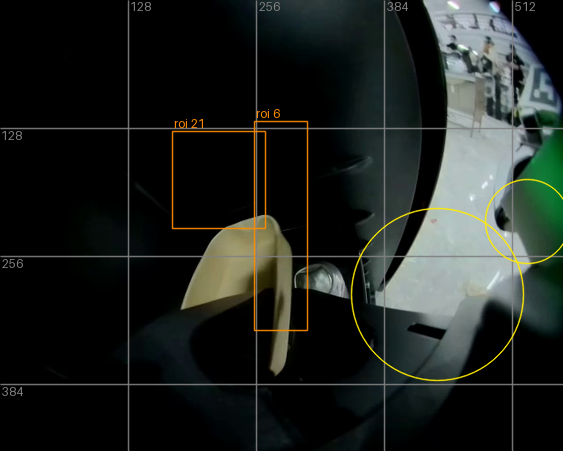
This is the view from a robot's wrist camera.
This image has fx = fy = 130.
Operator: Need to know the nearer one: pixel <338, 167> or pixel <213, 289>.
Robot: Pixel <338, 167> is the nearer one.
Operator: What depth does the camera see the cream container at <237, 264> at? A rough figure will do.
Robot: 6 inches, roughly.
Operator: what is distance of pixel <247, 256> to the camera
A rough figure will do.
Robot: Approximately 6 inches.
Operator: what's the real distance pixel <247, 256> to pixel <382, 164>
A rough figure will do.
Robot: My estimate is 7 inches.
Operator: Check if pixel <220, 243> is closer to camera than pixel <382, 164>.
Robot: No
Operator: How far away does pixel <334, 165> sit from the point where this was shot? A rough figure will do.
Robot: About 4 inches.
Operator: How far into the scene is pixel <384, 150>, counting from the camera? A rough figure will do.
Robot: I'd estimate 3 inches.
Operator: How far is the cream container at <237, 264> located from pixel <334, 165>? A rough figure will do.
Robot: Just about 6 inches.
